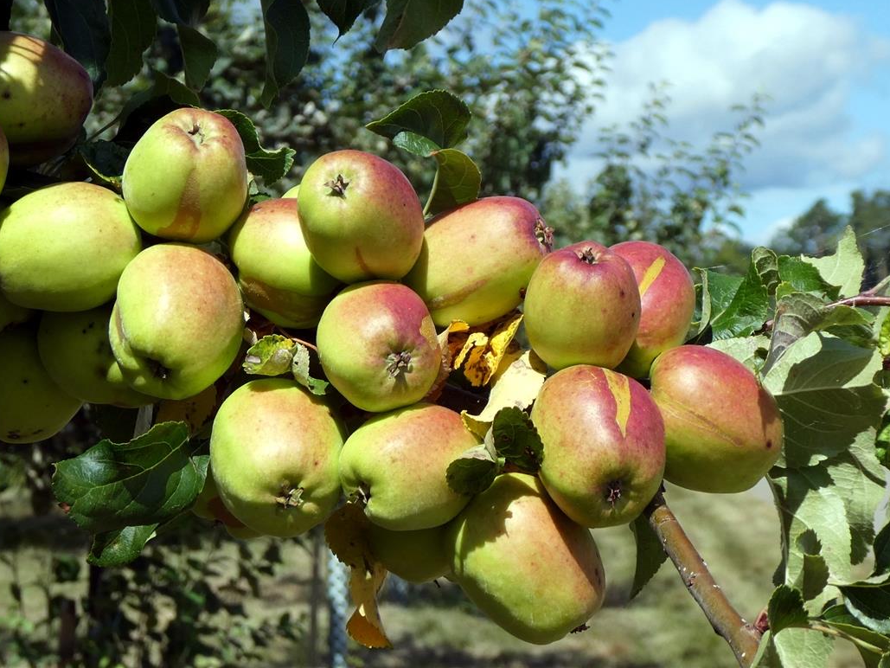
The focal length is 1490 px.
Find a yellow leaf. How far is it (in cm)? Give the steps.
Position in the image: (509, 388)
Opposite edges: (470, 431), (538, 357)
Size in pixels = sqrt((538 - 470)^2 + (431 - 357)^2) = 100 px
True size: about 4.7 cm
Distance = focal length * true size / size in pixels = 1490 * 4.7 / 100 = 70.0 cm
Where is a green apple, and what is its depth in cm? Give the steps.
Position in the image: (526, 562)
Opposite edges: (477, 495), (576, 627)
Size in pixels = sqrt((576 - 477)^2 + (627 - 495)^2) = 165 px
True size: about 7.5 cm
Distance = focal length * true size / size in pixels = 1490 * 7.5 / 165 = 67.7 cm
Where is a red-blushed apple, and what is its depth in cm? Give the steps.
Position in the image: (598, 445)
Opposite edges: (580, 366), (617, 524)
Size in pixels = sqrt((617 - 580)^2 + (524 - 366)^2) = 162 px
True size: about 7.1 cm
Distance = focal length * true size / size in pixels = 1490 * 7.1 / 162 = 65.3 cm
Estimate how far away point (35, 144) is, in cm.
76.9
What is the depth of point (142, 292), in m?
0.689
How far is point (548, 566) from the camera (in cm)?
66.3
